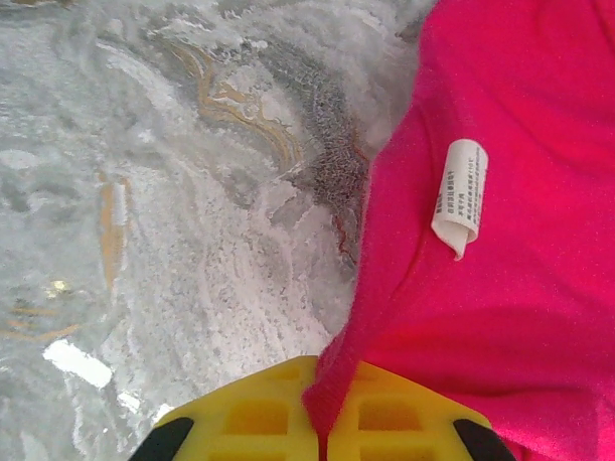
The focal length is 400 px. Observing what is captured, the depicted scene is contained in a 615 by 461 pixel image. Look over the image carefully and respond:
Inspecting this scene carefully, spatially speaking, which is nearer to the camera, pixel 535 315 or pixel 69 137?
pixel 69 137

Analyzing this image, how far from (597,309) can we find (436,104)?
0.149 m

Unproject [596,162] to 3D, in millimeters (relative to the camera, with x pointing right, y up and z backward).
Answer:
(163, 38, -216)

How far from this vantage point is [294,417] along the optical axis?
66 millimetres

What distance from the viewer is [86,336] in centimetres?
18.7

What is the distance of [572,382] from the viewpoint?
0.698ft

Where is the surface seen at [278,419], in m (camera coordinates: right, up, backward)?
(-0.005, -0.034, -0.071)

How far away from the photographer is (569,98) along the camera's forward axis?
0.213 metres

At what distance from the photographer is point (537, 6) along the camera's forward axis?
208 mm

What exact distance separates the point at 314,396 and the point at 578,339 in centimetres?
21.2

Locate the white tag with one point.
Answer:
[460, 193]

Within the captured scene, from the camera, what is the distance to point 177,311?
0.636 feet

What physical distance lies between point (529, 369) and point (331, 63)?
7.57 inches

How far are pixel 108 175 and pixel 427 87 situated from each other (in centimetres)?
16.1

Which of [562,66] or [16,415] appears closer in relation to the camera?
[16,415]

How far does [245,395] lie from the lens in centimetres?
7.1

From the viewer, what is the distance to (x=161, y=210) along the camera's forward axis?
0.188 m
